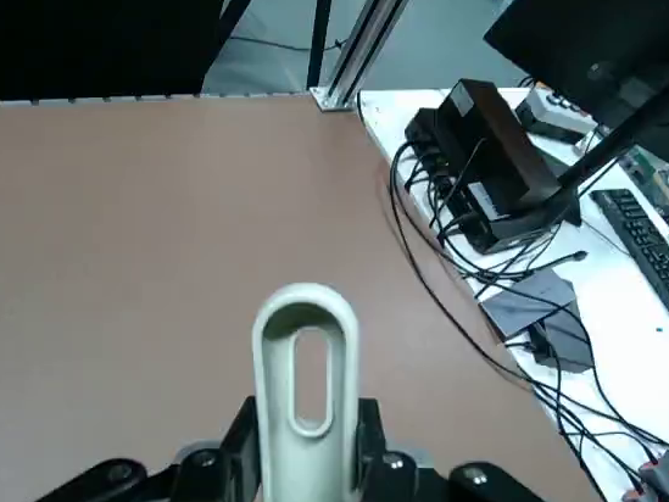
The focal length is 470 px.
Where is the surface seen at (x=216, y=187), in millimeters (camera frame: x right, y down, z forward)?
(-151, -81, 608)

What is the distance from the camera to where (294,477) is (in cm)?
14.0

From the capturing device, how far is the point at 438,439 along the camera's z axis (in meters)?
0.545

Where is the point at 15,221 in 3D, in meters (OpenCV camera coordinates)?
(-0.323, -0.030, 0.478)

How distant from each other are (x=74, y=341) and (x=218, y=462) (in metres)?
0.400

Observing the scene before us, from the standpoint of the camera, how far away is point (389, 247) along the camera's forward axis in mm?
678

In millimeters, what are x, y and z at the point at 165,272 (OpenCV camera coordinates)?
(-185, 24, 517)

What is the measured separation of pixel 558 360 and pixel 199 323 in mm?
503

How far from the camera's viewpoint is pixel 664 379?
0.789 m

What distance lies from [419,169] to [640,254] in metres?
0.530

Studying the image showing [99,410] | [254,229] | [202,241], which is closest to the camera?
[99,410]

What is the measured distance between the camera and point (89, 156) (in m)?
0.555

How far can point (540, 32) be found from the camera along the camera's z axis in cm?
75.0

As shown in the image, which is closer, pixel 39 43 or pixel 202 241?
pixel 202 241

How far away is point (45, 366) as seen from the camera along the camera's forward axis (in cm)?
42.0

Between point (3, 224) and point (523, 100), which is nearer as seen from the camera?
point (3, 224)

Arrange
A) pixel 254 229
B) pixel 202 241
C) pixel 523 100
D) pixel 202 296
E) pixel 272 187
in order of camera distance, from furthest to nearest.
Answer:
1. pixel 523 100
2. pixel 272 187
3. pixel 254 229
4. pixel 202 241
5. pixel 202 296

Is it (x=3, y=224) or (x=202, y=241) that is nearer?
(x=3, y=224)

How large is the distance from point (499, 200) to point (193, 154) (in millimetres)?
457

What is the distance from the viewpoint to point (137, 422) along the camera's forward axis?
0.426 metres

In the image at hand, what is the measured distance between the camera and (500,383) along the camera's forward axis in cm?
63.1

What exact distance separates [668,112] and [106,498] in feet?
2.956

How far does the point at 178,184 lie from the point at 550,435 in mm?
584
